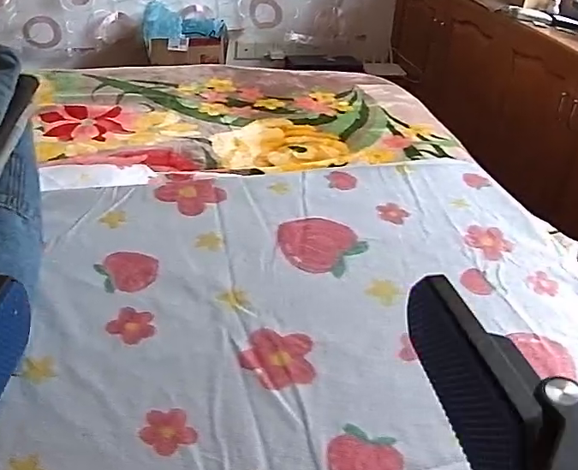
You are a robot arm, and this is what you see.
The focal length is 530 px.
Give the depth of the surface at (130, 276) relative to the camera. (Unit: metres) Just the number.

0.379

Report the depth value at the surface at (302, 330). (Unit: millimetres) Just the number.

363

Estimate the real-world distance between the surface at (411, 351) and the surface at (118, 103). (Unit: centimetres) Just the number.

100.4

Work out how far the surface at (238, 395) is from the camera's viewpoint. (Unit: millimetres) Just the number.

313

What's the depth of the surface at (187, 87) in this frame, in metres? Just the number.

1.266

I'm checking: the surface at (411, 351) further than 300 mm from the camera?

yep

